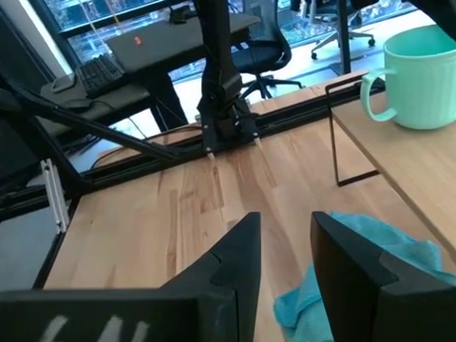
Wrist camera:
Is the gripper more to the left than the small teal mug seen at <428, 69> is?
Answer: yep
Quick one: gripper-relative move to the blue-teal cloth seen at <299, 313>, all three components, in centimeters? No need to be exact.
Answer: right by 3 cm, down by 20 cm, forward by 16 cm
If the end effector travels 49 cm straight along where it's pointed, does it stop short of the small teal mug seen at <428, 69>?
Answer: nope
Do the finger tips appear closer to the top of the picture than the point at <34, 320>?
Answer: yep
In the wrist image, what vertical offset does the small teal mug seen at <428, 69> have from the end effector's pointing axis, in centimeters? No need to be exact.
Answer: up by 5 cm
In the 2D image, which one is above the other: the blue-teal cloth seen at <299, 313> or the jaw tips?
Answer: the jaw tips
